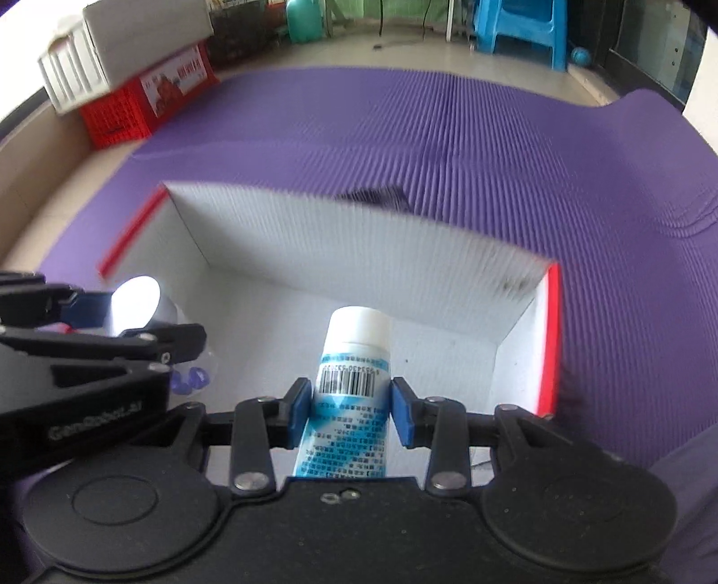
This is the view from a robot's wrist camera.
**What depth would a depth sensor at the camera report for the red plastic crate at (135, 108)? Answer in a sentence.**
The distance from the camera to the red plastic crate at (135, 108) is 53.6 centimeters.

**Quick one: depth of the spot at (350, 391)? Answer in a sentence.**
Along the camera's viewing axis, the spot at (350, 391) is 12.9 centimeters out.

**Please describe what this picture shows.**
A black gripper with blue fingertips holds a white and blue tube over an open white box with red edges, which sits on a ridged purple mat.

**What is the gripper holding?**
A white and blue tube

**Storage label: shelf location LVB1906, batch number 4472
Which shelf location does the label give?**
LVB1906

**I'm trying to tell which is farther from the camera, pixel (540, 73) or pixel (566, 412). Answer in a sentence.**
In this photo, of pixel (540, 73) and pixel (566, 412), the more distant one is pixel (540, 73).

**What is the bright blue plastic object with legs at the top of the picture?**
It is a blue plastic stool.

